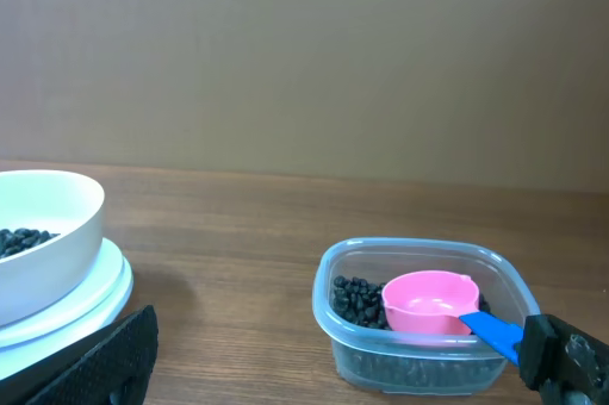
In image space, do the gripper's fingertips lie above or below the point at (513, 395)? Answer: In the image, the gripper's fingertips are above the point at (513, 395).
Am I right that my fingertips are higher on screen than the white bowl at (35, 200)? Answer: No.
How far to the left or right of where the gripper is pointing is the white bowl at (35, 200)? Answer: To line the gripper up with the white bowl at (35, 200), it needs to move 294 mm left.
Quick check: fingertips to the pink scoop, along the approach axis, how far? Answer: Along the tool axis, the pink scoop sits beyond the tool tip by 187 mm.
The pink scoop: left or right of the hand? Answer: Compared with the jaws, the pink scoop is off to the right.
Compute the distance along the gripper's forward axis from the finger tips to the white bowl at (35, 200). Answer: In the gripper's forward direction, the gap from the tips to the white bowl at (35, 200) measures 250 mm.
